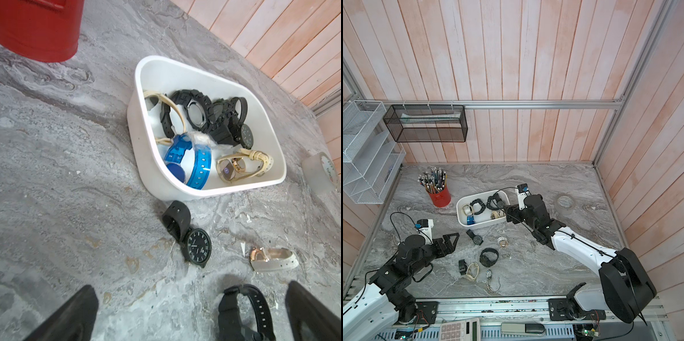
* **the loose black dial watch at (197, 245) side-to-side offset from the fingertips:** 0.8 centimetres to the right
* **the loose black dial watch at (197, 245) ahead of fingertips along the tool axis:** 11.5 centimetres
